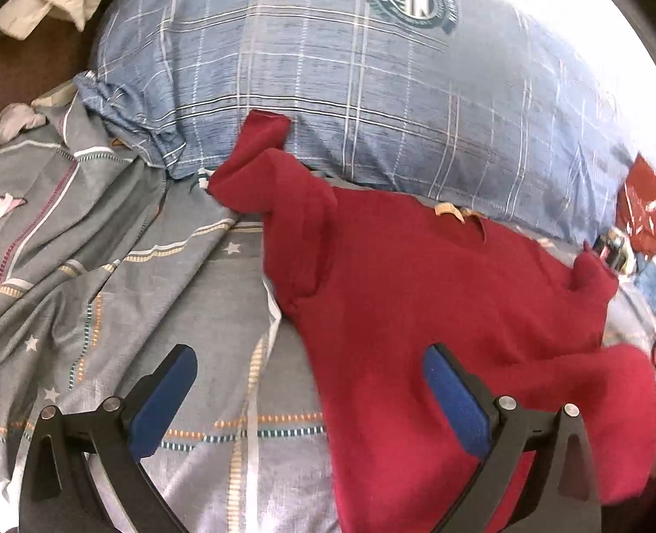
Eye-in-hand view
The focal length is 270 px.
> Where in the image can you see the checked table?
I can't find the checked table in this picture.
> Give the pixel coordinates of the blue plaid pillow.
column 367, row 91
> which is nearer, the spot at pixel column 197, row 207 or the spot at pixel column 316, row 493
The nearer one is the spot at pixel column 316, row 493.
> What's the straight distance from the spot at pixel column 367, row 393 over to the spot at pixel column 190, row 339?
About 12.8 cm apart.
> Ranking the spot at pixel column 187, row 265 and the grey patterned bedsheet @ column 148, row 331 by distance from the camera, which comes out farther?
The farther one is the spot at pixel column 187, row 265.
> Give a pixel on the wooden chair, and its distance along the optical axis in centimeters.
The camera can't see the wooden chair from here.
